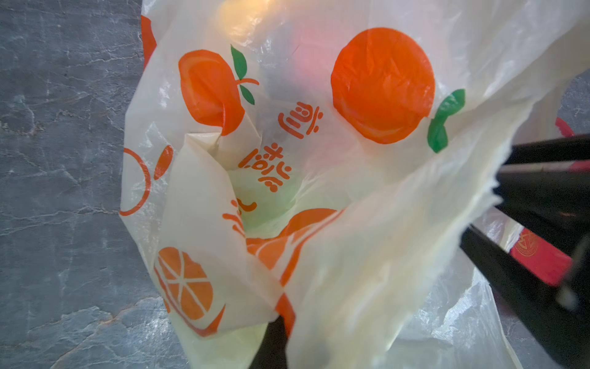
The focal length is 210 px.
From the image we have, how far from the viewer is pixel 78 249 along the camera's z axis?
137 millimetres

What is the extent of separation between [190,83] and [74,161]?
0.106m

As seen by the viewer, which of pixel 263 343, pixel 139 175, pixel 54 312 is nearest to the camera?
pixel 263 343

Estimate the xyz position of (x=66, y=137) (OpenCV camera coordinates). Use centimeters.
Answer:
(-15.9, -2.5, 14.3)

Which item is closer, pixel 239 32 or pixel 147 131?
pixel 147 131

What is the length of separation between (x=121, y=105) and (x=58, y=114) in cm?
3.8

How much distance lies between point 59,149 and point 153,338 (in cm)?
13.7

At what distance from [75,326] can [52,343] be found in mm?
12

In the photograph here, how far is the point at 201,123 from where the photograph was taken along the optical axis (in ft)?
0.382

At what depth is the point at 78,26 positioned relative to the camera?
15.4 cm

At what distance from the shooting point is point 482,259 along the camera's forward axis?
0.074 meters

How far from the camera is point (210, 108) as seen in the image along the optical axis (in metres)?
0.119

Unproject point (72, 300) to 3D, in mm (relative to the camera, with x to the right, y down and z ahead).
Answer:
(-143, 75, 132)

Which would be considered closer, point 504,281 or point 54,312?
point 504,281

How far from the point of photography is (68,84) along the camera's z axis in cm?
14.8

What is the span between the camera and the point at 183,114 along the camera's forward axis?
0.114 meters

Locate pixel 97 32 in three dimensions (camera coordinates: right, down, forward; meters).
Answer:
(-0.152, -0.103, 0.158)

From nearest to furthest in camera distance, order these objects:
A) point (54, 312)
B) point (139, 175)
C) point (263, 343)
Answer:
1. point (263, 343)
2. point (139, 175)
3. point (54, 312)

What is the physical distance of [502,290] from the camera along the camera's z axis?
0.234ft

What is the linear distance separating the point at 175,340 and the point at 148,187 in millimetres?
111

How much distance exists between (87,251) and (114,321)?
47 millimetres

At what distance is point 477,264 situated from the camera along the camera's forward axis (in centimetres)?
7.6

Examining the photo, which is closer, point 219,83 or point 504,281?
point 504,281
